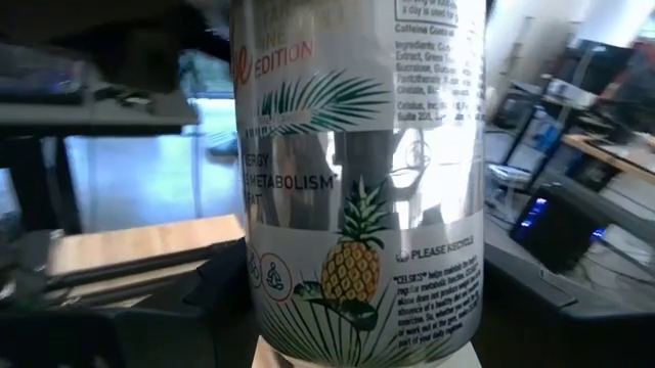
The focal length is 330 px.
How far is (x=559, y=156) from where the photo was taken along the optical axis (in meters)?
2.813

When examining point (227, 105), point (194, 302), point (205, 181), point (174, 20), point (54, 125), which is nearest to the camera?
point (194, 302)

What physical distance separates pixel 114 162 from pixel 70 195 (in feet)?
5.243

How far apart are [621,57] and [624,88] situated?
25.6cm

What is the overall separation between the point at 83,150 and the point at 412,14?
2959mm

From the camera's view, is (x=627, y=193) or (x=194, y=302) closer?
(x=194, y=302)

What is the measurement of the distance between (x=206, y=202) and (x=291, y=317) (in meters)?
2.279

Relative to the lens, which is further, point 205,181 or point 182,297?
point 205,181

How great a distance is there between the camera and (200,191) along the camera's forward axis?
7.487 ft

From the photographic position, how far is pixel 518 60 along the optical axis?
3866 mm

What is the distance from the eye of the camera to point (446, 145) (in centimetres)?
6.5

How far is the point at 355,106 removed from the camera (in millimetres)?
60

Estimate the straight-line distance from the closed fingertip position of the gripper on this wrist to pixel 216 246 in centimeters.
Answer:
64.3

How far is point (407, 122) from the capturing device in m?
0.061

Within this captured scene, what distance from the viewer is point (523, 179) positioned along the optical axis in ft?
10.319

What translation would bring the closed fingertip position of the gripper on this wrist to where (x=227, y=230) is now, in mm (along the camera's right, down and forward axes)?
(-255, 89, 651)

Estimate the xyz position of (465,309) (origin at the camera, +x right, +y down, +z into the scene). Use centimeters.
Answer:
(2.8, 2.7, 7.1)

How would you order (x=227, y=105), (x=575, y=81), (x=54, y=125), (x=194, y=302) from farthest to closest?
(x=227, y=105) → (x=575, y=81) → (x=54, y=125) → (x=194, y=302)

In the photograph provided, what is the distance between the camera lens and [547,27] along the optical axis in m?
3.604

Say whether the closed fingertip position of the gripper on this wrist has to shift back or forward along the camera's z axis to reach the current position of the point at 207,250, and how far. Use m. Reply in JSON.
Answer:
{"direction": "forward", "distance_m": 0.567}

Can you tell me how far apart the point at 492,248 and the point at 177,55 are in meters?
0.124

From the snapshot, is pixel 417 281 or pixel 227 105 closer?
pixel 417 281

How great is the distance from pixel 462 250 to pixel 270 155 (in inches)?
1.74

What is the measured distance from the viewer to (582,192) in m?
2.350

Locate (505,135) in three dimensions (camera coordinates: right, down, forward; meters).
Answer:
(2.383, -0.674, 4.595)

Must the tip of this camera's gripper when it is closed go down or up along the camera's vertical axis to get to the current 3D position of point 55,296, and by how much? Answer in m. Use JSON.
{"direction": "down", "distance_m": 0.163}

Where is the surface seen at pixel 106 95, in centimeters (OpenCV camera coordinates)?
(-60.1, -23.3, 86.7)
